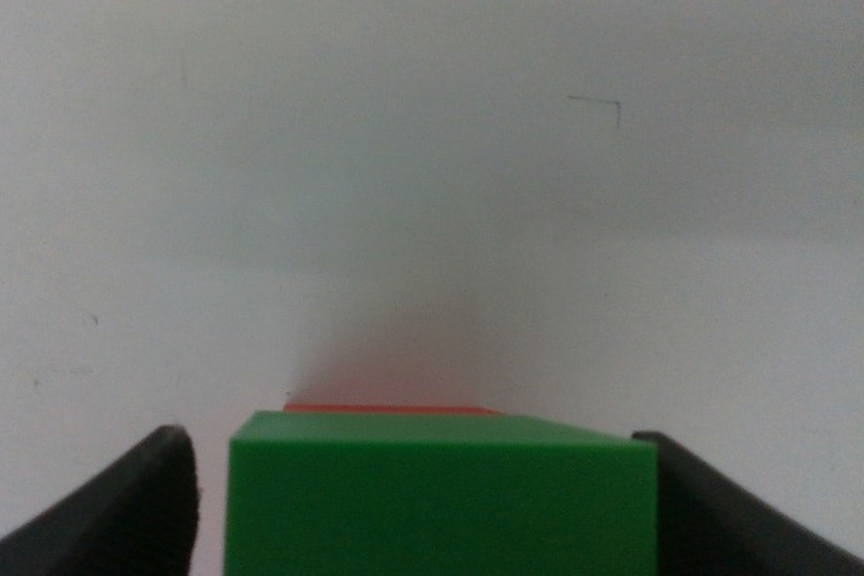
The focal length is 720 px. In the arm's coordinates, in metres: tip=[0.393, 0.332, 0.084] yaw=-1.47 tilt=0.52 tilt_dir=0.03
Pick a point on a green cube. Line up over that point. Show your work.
Green cube: at (440, 487)
Spot straight below the gripper: (408, 479)
Gap right in the picture ≈ 0.001 m
Gap up in the picture ≈ 0.002 m
Picture right, in the arm's axes = (cos(yaw), sin(yaw)) = (cos(-1.47), sin(-1.47)) = (0.101, -0.995)
Picture up, in the arm's axes = (-sin(yaw), cos(yaw)) = (0.995, 0.101)
Move = gap right × picture right + gap up × picture up = 0.001 × (0.101, -0.995) + 0.002 × (0.995, 0.101) = (0.002, -0.001) m
Target = tip + move = (0.393, 0.332) + (0.002, -0.001) = (0.395, 0.331) m
Distance to move = √(0.002² + (-0.001)²) = 0.002 m
Lined up before the move (within 0.02 m)? 0.002 < 0.02, so yes
